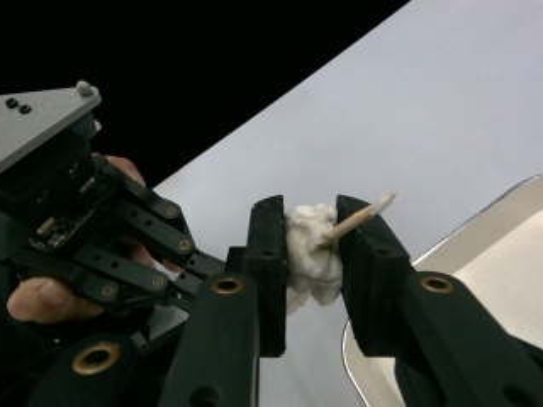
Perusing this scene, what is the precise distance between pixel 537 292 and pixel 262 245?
0.146 metres

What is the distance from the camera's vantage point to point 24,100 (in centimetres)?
15.5

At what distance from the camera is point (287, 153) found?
14.41 inches

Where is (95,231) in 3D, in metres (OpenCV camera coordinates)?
(-0.093, 0.015, 0.198)

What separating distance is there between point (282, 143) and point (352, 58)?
155mm

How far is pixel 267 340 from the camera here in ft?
0.257

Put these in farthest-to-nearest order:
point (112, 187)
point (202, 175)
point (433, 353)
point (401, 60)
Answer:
point (202, 175) → point (401, 60) → point (112, 187) → point (433, 353)

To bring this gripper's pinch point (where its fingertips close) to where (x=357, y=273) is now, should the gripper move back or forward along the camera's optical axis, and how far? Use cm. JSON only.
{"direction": "back", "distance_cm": 3.1}

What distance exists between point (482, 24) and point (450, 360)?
0.387 metres

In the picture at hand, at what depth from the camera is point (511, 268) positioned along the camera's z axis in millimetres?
171

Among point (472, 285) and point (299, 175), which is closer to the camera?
point (472, 285)

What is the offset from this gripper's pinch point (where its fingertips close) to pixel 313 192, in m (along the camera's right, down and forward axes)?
(0.023, -0.015, 0.188)

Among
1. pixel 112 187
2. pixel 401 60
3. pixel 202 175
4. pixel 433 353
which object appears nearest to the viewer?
pixel 433 353

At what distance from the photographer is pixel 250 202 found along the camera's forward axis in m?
0.340

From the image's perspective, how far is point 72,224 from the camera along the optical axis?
0.187 meters

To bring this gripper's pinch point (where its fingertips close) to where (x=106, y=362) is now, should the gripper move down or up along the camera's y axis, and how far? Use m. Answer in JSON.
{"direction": "down", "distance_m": 0.018}

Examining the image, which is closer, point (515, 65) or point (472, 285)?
point (472, 285)

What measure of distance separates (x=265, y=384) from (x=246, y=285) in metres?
0.158

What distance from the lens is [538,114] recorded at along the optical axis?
0.230m

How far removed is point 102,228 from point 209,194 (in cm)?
19.5

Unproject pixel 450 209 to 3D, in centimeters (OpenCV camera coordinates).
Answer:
(10.6, 0.4, 21.6)

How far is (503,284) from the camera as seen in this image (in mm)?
169

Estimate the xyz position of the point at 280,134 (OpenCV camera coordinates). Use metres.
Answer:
(0.010, -0.075, 0.401)

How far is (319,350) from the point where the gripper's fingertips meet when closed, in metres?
0.115

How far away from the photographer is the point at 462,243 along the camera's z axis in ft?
0.603

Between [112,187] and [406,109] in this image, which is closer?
[112,187]

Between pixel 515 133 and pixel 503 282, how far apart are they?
0.111m
